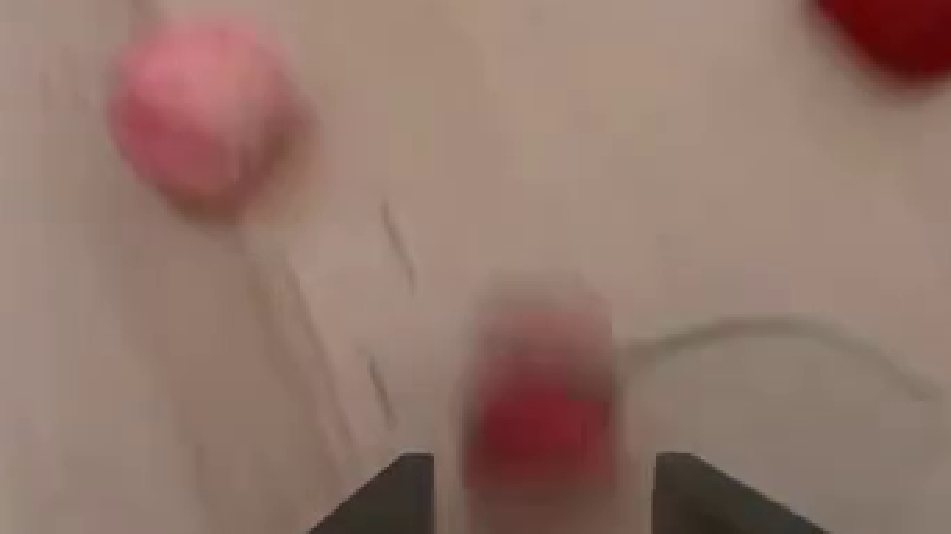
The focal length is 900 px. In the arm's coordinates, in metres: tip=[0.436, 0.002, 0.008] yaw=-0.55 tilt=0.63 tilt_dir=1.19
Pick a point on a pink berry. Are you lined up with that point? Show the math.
Pink berry: at (201, 107)
Spot straight below the gripper: (563, 494)
Offset right in the picture: about -0.047 m
Offset up in the picture: about 0.051 m
Picture right, in the arm's axes = (cos(yaw), sin(yaw)) = (cos(-0.55), sin(-0.55)) = (0.853, -0.523)
Picture up, in the arm's axes = (-sin(yaw), cos(yaw)) = (0.523, 0.853)
Move = offset right * picture right + offset up * picture up = -0.047 * (0.853, -0.523) + 0.051 * (0.523, 0.853) = (-0.013, 0.068) m
Goal = tip + move = (0.436, 0.002) + (-0.013, 0.068) = (0.423, 0.070) m
Length of the move = sqrt((-0.013)^2 + 0.068^2) = 0.069 m
Lined up (within 0.02 m)? 0.069 >= 0.02, so no
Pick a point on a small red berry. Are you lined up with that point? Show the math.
Small red berry: at (540, 413)
Spot straight below the gripper: (563, 494)
Offset right in the picture: about -0.003 m
Offset up in the picture: about 0.011 m
Picture right, in the arm's axes = (cos(yaw), sin(yaw)) = (cos(-0.55), sin(-0.55)) = (0.853, -0.523)
Picture up, in the arm's axes = (-sin(yaw), cos(yaw)) = (0.523, 0.853)
Move = offset right * picture right + offset up * picture up = -0.003 * (0.853, -0.523) + 0.011 * (0.523, 0.853) = (0.003, 0.011) m
Goal = tip + move = (0.436, 0.002) + (0.003, 0.011) = (0.439, 0.013) m
Length of the move = sqrt(0.003^2 + 0.011^2) = 0.011 m
Lined up (within 0.02 m)? 0.011 < 0.02, so yes
